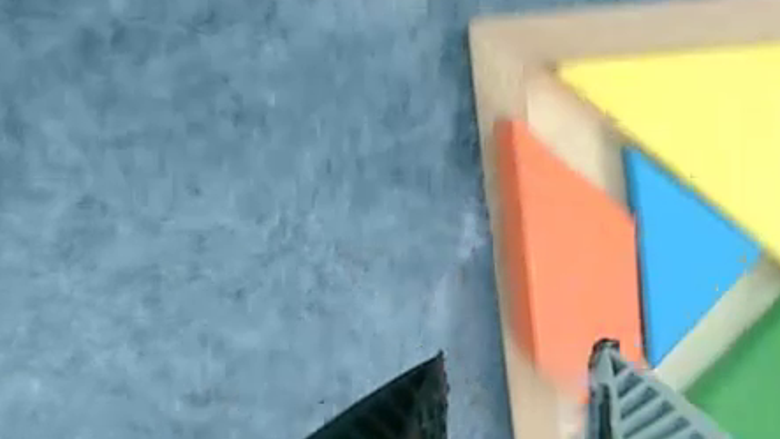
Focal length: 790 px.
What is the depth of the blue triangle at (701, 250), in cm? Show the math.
Physical span ≈ 2.3 cm
Opposite edges: (640, 257), (755, 244)
Span in the image = √((755 − 640)² + (257 − 244)²) = 116 px
Depth = focal length × physical span / span in the image = 790 × 2.3 / 116 = 15.7 cm
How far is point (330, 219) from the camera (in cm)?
16.8
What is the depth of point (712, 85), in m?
0.156
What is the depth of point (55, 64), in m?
0.159
